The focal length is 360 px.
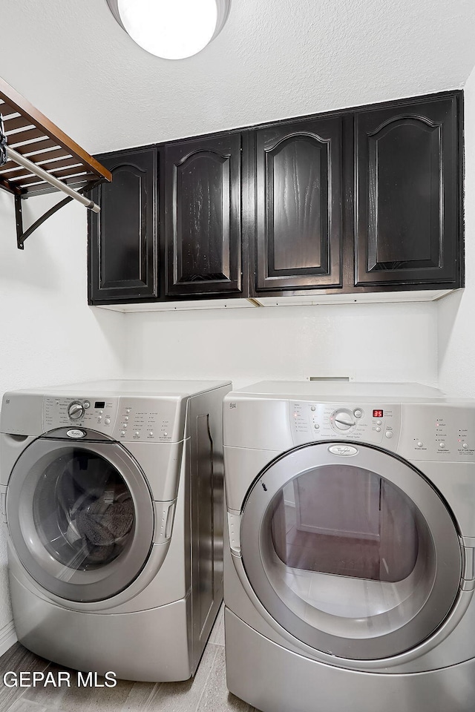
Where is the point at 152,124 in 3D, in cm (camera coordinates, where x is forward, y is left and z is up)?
(171, 40, 109)

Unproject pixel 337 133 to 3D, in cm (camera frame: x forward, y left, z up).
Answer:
(162, -44, 99)

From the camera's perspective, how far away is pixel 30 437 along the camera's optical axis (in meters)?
1.40

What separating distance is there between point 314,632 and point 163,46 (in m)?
1.93

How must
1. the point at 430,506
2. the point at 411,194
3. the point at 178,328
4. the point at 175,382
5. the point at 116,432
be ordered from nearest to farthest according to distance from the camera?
the point at 430,506
the point at 116,432
the point at 411,194
the point at 175,382
the point at 178,328

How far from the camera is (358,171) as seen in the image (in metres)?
1.59

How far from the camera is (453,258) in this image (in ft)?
4.85

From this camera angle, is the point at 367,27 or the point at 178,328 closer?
the point at 367,27

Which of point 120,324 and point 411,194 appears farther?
point 120,324

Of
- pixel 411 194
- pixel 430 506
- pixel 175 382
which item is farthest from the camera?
pixel 175 382

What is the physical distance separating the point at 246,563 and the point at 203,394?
0.62 meters

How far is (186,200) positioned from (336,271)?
0.83 m

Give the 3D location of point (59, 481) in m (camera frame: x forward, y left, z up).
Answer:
(1.42, 0.70, -0.49)

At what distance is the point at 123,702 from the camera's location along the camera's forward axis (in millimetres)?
1287

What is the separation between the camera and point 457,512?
1.07 m

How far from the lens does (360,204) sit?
1.59m

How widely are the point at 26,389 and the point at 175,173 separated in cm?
125

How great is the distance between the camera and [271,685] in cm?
123

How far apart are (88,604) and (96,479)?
445 millimetres

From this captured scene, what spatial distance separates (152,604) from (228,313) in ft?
4.68

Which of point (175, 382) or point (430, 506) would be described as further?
point (175, 382)

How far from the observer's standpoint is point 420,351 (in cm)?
182

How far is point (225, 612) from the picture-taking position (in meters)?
1.28
